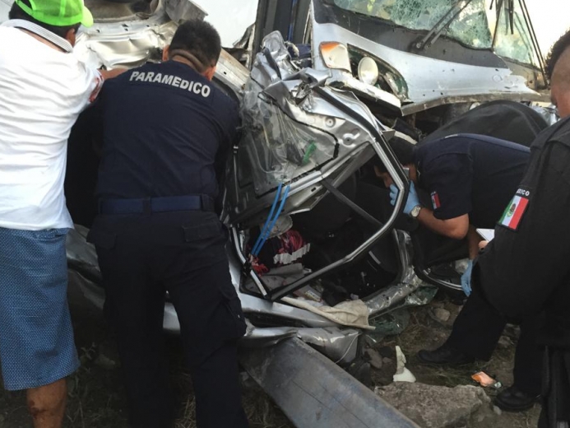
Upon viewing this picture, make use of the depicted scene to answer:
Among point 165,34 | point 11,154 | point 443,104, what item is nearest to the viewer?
point 11,154

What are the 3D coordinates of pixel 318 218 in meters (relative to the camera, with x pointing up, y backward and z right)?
(-0.02, -2.75, 0.17)

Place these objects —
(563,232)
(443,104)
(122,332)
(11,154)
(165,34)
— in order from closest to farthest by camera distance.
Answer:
1. (563,232)
2. (11,154)
3. (122,332)
4. (165,34)
5. (443,104)

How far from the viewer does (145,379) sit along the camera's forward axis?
2.17 m

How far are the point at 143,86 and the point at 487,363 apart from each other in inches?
91.3

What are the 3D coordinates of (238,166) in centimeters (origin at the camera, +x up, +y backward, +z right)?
(23, -259, -23)

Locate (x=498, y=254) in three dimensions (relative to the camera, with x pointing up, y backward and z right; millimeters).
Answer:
(-113, -1482, 593)

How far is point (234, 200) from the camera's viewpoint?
8.48 feet

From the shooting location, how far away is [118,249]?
1.99 metres

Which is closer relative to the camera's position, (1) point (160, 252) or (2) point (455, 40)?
(1) point (160, 252)

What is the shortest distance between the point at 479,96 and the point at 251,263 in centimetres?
218

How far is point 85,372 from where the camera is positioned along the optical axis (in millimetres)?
2507

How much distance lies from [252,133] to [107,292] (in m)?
0.95

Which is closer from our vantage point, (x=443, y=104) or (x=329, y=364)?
(x=329, y=364)

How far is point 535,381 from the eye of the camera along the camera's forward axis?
8.21ft

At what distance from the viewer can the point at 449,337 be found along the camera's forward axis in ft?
9.59

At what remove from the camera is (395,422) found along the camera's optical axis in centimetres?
189

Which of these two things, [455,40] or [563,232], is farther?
[455,40]

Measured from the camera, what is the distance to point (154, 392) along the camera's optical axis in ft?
7.16

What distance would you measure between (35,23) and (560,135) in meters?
1.76

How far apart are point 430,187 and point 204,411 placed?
1492 mm

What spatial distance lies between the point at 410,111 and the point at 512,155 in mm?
936

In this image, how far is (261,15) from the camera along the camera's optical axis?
4458 mm
